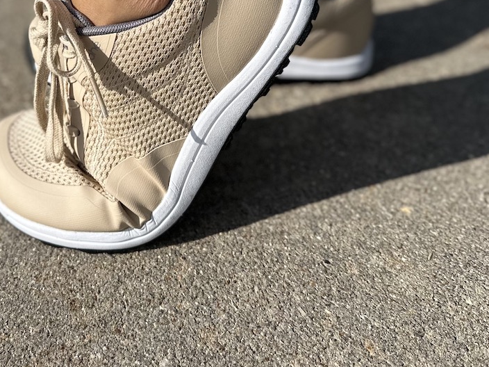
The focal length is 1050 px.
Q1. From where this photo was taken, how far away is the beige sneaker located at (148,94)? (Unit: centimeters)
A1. 52.4

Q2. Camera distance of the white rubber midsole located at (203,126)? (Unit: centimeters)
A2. 53.5

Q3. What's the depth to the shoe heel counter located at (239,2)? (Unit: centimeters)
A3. 53.1

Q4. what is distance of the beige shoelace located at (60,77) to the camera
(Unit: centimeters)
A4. 52.5

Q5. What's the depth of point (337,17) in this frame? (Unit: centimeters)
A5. 64.0

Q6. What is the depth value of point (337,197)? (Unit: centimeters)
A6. 56.6

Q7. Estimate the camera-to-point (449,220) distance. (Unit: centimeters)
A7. 54.6

